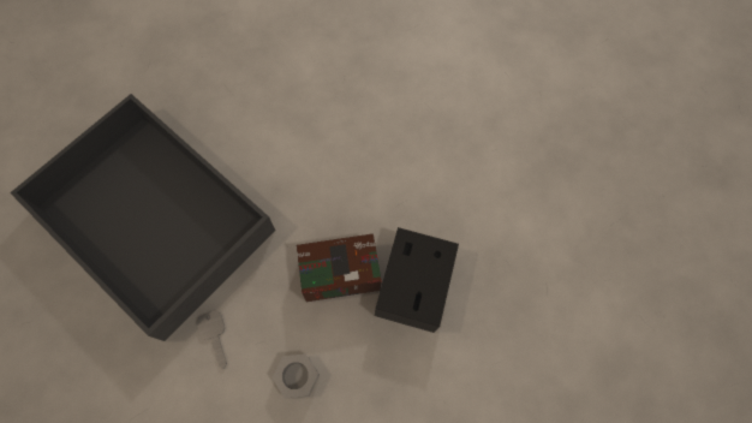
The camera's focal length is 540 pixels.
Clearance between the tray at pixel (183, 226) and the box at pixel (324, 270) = 0.034 m
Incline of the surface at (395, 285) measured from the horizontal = 0°
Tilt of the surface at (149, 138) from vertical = 90°
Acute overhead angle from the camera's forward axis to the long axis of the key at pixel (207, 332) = 26°
